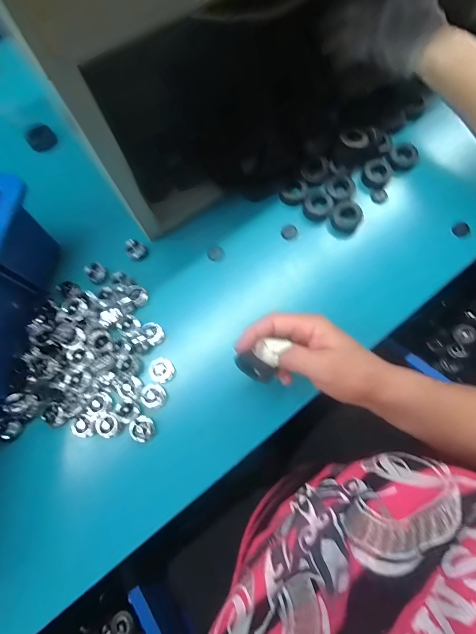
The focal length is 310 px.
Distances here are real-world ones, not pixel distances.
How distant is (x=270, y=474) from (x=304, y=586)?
11.69 inches

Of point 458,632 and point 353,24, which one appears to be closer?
point 458,632

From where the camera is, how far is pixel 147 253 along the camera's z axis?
40.5cm

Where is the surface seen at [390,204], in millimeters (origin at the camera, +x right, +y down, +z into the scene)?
(204, -152, 419)

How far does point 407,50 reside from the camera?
0.40m

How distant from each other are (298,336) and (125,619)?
51.0cm

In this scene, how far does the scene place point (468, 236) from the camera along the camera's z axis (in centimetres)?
39.2

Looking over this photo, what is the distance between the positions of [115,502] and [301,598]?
0.727 feet

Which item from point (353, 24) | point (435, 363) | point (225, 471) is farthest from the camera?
point (435, 363)

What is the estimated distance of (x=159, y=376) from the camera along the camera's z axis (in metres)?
0.36

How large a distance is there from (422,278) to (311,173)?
19.5cm

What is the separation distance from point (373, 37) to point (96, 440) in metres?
0.60

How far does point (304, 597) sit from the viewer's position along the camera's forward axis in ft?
0.73

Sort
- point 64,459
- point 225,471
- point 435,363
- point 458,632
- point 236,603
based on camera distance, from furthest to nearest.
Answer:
point 435,363, point 64,459, point 225,471, point 236,603, point 458,632

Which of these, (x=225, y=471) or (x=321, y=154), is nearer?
(x=225, y=471)

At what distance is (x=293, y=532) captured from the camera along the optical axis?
27.5 centimetres

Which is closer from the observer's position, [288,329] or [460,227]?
[288,329]

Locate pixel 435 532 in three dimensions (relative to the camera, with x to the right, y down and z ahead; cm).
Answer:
(12.3, 13.5, 19.5)

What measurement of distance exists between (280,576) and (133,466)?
0.580 ft

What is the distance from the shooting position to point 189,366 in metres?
0.37

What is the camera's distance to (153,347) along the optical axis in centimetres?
36.3

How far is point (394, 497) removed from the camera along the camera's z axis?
0.755 ft

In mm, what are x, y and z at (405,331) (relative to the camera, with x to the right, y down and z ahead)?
(293, 26, 545)
